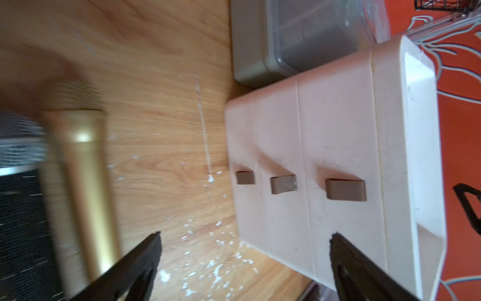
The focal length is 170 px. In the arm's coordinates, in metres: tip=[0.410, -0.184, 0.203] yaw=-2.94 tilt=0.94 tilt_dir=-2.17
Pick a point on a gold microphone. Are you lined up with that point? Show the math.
Gold microphone: pixel (74, 115)
Spot straight below the gripper: (147, 199)
Offset right in the picture ≈ -0.077 m
Offset up in the picture ≈ 0.082 m
Picture right, in the arm's axes = (cos(yaw), sin(yaw)) = (cos(-2.94), sin(-2.94)) = (-0.980, -0.200)
Picture up, in the arm's axes = (-sin(yaw), cos(yaw)) = (0.200, -0.980)
Move = offset right × picture right + offset up × picture up = -0.077 × (-0.980, -0.200) + 0.082 × (0.200, -0.980) = (0.092, -0.065) m
New position = tip + move = (0.410, -0.184) + (0.092, -0.065) = (0.502, -0.249) m
Distance to move = √(0.092² + (-0.065)²) = 0.113 m
Lined up (within 0.02 m)? 0.113 ≥ 0.02, so no
